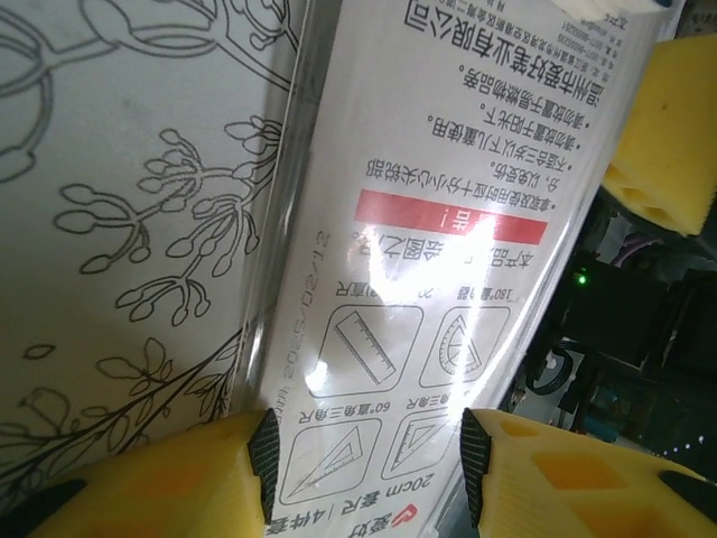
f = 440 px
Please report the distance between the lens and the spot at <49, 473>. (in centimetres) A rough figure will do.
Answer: Its depth is about 6 cm.
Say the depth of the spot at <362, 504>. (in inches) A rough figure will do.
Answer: I'd say 5 in.
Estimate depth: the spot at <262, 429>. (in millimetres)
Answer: About 81 mm from the camera.
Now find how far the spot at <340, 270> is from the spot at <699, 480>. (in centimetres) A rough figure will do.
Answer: It's about 6 cm.
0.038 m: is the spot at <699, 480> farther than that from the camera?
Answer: yes
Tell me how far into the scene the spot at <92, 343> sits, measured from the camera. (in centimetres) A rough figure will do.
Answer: Approximately 6 cm.
